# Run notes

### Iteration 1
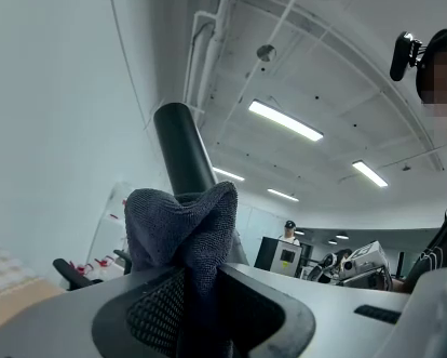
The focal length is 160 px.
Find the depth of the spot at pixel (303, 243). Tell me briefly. The camera is 6.53 m from the spot at pixel (303, 243).
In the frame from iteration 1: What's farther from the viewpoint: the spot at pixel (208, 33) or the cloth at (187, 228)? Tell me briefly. The spot at pixel (208, 33), it's more distant.

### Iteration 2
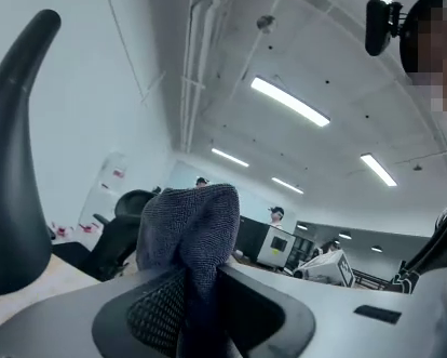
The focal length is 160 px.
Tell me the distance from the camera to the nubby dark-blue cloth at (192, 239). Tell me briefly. Roughly 0.09 m.
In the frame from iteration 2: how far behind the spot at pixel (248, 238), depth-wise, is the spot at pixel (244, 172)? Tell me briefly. by 3.43 m
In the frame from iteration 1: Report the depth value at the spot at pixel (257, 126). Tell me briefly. Close to 3.78 m.

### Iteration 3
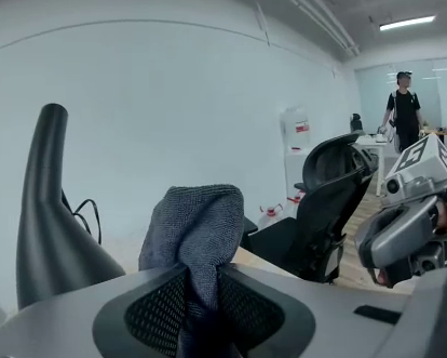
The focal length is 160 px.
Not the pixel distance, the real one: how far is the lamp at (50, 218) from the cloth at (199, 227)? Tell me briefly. 0.15 m
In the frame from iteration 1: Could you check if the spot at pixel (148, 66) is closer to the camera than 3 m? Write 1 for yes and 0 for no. 1
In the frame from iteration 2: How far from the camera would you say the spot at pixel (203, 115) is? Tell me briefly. Roughly 4.65 m.
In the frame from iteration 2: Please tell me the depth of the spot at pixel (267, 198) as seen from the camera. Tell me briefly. I'd estimate 5.60 m.
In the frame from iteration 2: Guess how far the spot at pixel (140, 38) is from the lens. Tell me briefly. The depth is 1.21 m.
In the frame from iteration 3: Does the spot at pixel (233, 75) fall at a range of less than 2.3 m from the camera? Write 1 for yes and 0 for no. 1
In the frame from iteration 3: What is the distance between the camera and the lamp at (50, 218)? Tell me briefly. It's 0.10 m away.
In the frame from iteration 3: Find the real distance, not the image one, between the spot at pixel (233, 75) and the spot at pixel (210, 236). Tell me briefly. roughly 1.54 m
